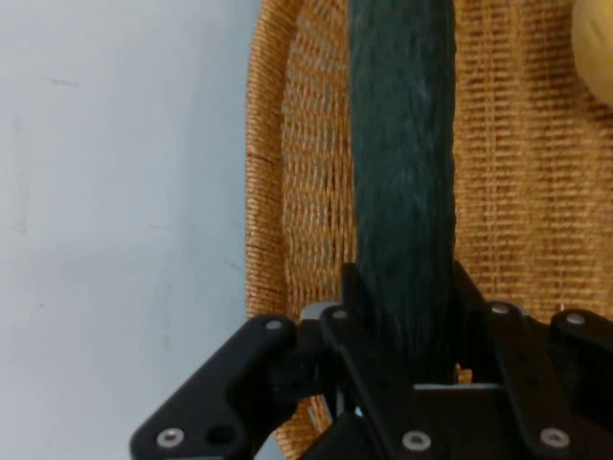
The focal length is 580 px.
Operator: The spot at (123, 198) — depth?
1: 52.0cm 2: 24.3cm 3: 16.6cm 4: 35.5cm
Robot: 4: 35.5cm
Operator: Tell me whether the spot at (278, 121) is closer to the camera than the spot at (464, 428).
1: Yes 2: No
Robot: 2: No
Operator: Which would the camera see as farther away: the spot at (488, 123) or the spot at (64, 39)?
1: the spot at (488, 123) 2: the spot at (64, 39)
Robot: 2: the spot at (64, 39)
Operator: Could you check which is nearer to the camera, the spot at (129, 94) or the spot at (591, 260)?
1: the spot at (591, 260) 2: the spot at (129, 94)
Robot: 1: the spot at (591, 260)
